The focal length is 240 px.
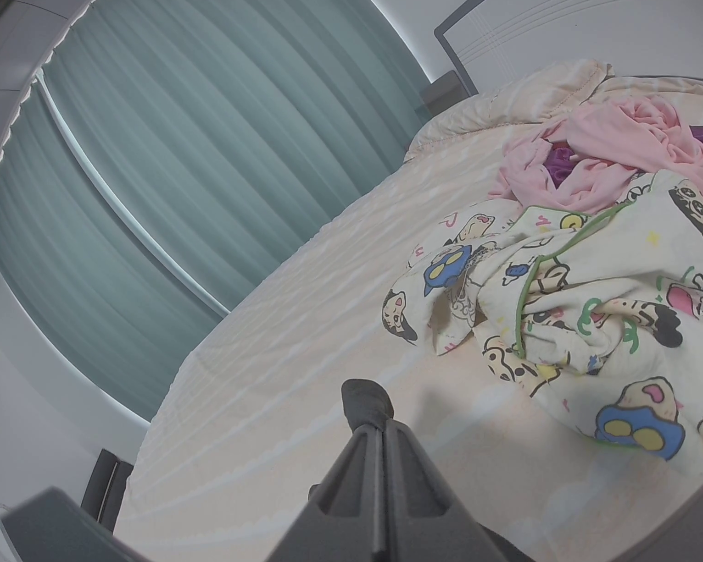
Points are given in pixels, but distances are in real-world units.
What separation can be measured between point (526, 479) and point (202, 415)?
571 mm

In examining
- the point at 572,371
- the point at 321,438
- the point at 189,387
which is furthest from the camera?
the point at 189,387

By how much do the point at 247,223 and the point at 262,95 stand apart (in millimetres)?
678

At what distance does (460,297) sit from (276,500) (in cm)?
24.2

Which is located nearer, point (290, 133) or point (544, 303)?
point (544, 303)

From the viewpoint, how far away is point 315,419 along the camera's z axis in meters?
0.215

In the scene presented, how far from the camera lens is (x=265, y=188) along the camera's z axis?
1204 mm

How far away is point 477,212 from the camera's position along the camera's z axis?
0.209 metres

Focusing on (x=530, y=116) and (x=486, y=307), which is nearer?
(x=486, y=307)

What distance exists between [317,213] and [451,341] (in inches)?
48.73

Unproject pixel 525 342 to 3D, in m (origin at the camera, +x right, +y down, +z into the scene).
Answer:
(0.099, 0.034, 0.112)

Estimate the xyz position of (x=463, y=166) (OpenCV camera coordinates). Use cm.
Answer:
(23.9, -25.7, 46.3)

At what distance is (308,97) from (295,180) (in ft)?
1.475

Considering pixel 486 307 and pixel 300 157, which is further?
pixel 300 157

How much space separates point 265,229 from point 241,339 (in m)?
0.828

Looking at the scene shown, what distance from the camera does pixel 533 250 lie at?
4.54 inches

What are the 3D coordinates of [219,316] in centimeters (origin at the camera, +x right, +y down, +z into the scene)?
(-83.8, 20.7, 139.7)

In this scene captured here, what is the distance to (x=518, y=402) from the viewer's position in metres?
0.111

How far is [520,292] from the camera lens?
0.110 metres

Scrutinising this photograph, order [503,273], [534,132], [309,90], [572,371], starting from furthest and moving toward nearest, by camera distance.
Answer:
[309,90] > [534,132] > [503,273] > [572,371]

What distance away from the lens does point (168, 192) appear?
1100mm

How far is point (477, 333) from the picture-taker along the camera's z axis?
6.10 inches

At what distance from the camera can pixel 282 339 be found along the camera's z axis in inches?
16.26
